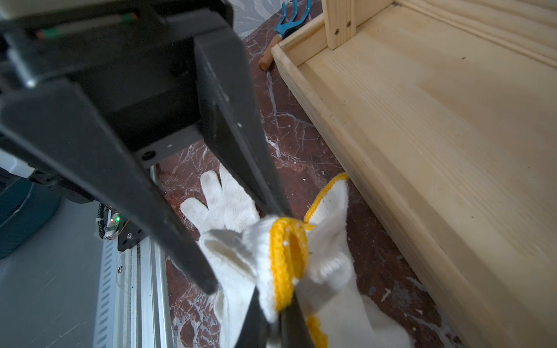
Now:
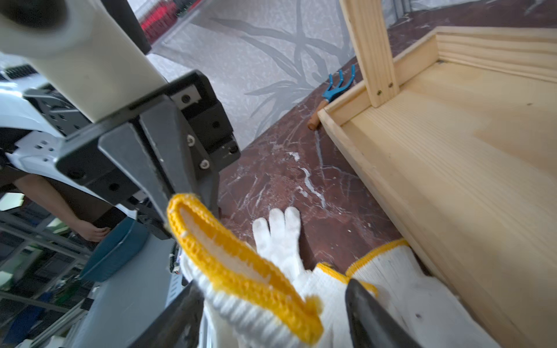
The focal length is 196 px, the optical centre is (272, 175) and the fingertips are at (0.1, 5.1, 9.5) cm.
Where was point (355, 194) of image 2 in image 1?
[310, 143]
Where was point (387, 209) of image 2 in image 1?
[340, 157]
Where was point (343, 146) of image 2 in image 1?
[301, 89]
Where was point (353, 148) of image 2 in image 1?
[312, 92]
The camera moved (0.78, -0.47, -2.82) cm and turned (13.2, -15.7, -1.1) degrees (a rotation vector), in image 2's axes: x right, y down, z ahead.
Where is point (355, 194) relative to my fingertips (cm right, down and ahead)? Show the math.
Same point in image 1: (310, 143)
Lens distortion: small
With the camera's turn undone = (310, 143) rotated by (-13.2, 15.7, 1.1) degrees = (370, 189)
Disparity in x = 370 - 355 = 15 px
Pixels from centre = 370 - 272 = 98 px
Depth = (focal length · move right - pixels from centre · move ahead) / disparity = (196 · 0.78 - 98 · (-2.82)) / 15 = (152.88 - (-276.36)) / 15 = 429.24 / 15 = 28.6 cm
Right of the camera ≈ 12.2 cm
Down from the camera ≈ 2.6 cm
From the fingertips = (right, down, depth) - fingertips = (12.2, 2.6, 28.6) - (0.1, 5.1, 9.5) = (12.1, -2.5, 19.1) cm
Would the fingertips close on that exact spot? no
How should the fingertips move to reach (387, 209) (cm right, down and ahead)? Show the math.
Same point in image 1: (340, 157)
Lens distortion: small
With the camera's turn undone = (340, 157) rotated by (-13.2, 15.7, 1.1) degrees = (409, 206)
Disparity in x = 409 - 387 = 22 px
Pixels from centre = 409 - 272 = 137 px
Depth = (focal length · move right - pixels from centre · move ahead) / disparity = (196 · 0.78 - 137 · (-2.82)) / 22 = (152.88 - (-386.34)) / 22 = 539.22 / 22 = 24.5 cm
Right of the camera ≈ 14.4 cm
Down from the camera ≈ 4.0 cm
From the fingertips = (right, down, depth) - fingertips = (14.4, 4.0, 24.5) - (0.1, 5.1, 9.5) = (14.3, -1.1, 15.0) cm
Would the fingertips close on that exact spot? no
